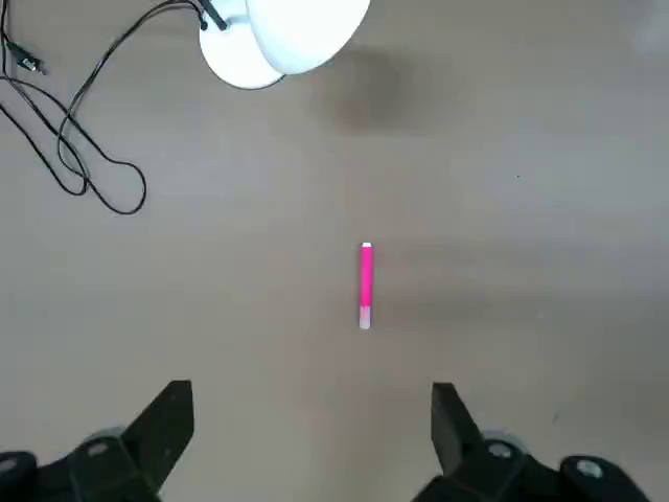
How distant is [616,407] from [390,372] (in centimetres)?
37.7

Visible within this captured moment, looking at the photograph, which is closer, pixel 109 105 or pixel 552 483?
pixel 552 483

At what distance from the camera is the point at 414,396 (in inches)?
25.48

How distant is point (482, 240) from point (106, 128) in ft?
1.92

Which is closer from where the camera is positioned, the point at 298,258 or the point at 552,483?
the point at 552,483

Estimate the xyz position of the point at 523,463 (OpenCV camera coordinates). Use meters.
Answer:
(0.043, 0.047, 0.092)

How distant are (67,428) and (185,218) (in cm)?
39.3

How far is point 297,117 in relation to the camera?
0.59m

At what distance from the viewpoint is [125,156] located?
59.6 cm

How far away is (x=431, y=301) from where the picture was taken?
0.63 m

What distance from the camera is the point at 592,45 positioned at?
0.59 m

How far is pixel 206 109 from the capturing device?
0.59 m

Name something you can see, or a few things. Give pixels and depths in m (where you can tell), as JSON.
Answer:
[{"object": "white desk lamp", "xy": [277, 43], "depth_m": 0.326}, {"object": "loose black cord", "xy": [78, 156]}, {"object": "pink marker", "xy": [366, 284], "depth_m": 0.618}]

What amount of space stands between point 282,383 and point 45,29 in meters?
0.62

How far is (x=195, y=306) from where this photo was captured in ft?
2.05

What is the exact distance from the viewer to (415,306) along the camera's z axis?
2.066 ft

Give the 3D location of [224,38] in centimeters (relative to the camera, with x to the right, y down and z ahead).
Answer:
(-15.7, -30.7, 56.4)

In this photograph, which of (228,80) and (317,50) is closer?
(317,50)
